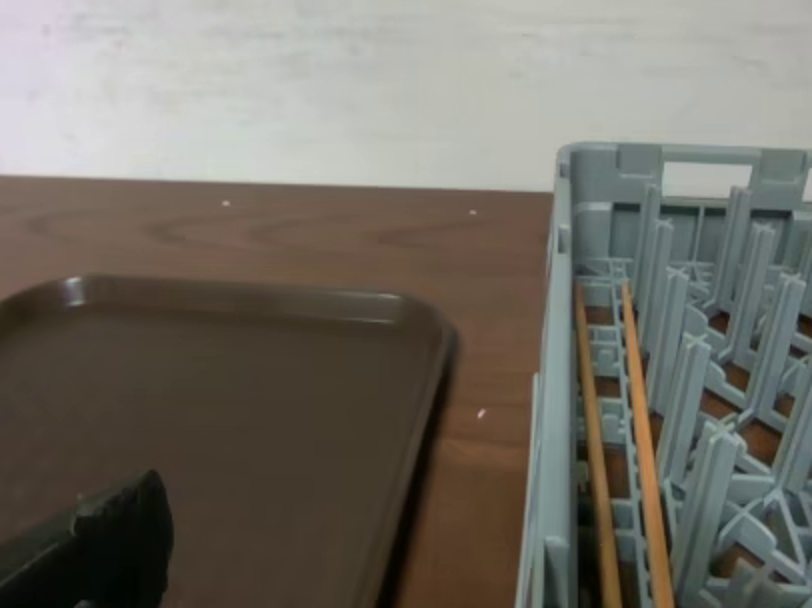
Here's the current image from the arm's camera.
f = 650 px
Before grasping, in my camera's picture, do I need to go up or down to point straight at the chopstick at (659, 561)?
Shift down.
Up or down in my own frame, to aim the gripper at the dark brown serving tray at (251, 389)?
For pointing at the dark brown serving tray at (251, 389), the required vertical shift in gripper coordinates is down.
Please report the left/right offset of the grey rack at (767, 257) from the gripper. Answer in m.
Estimate: 0.149 m to the right.
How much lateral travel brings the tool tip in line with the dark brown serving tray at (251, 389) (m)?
For the dark brown serving tray: 0.144 m to the left.
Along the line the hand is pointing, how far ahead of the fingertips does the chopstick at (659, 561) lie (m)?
About 0.114 m.
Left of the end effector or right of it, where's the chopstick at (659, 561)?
Looks like right.
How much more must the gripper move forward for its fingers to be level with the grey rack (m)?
I'd say 0.269 m.
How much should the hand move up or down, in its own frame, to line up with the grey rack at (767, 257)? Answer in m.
For the arm to point straight at the grey rack at (767, 257), its up/down shift in the gripper's own frame is 0.066 m down.
